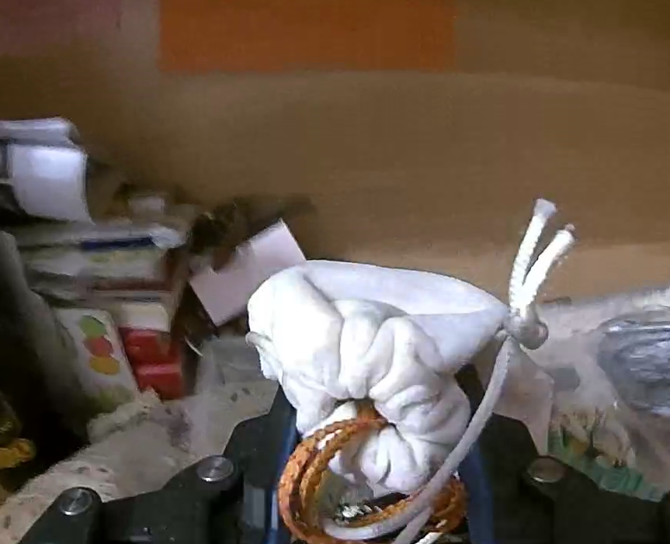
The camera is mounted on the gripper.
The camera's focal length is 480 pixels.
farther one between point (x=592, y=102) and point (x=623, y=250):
point (x=623, y=250)
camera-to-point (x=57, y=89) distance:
11.1 in
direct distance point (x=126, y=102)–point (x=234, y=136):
3.3 in
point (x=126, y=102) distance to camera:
11.7 in
